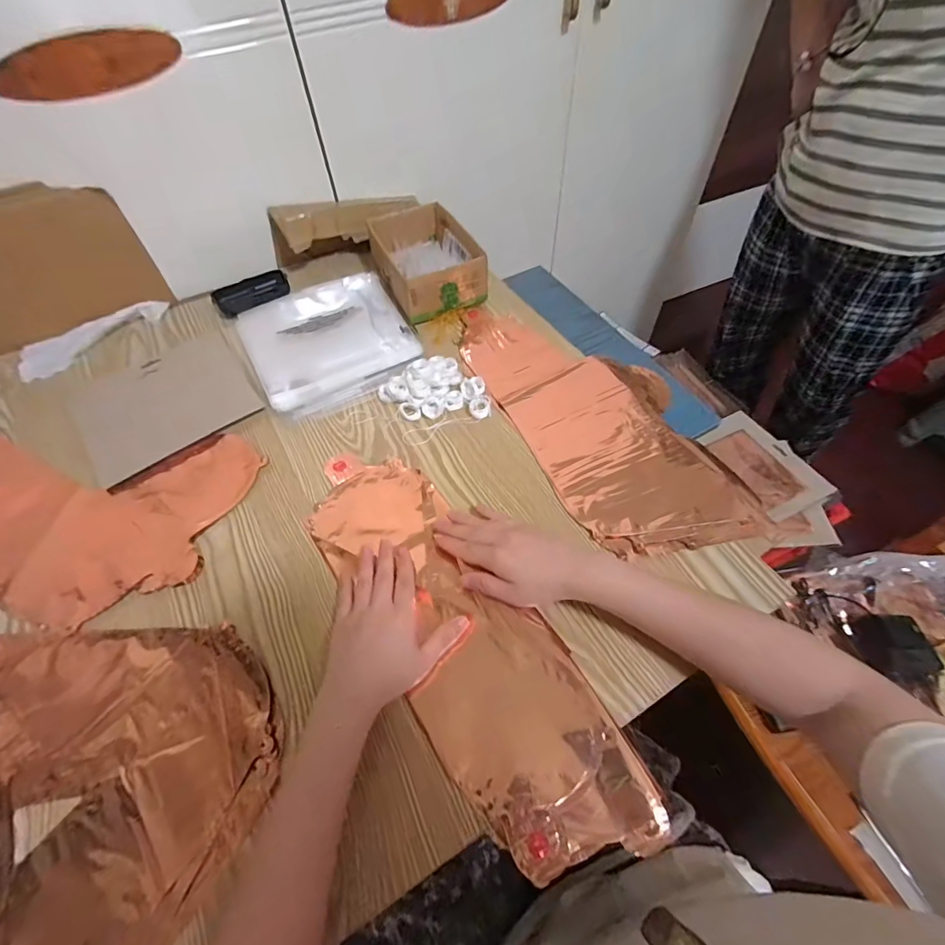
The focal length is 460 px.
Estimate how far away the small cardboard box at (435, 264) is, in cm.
68.0
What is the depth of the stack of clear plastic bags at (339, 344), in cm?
63.5
